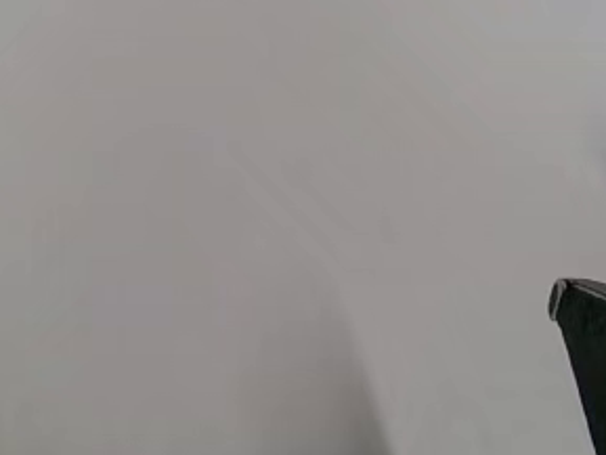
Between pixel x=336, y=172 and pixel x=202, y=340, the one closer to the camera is pixel x=202, y=340.
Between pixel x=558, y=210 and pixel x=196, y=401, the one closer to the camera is pixel x=196, y=401.
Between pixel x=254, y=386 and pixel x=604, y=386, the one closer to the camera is pixel x=604, y=386.
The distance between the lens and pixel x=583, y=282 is 10.0 cm.
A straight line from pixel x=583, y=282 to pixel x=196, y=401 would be 6.0 cm long.
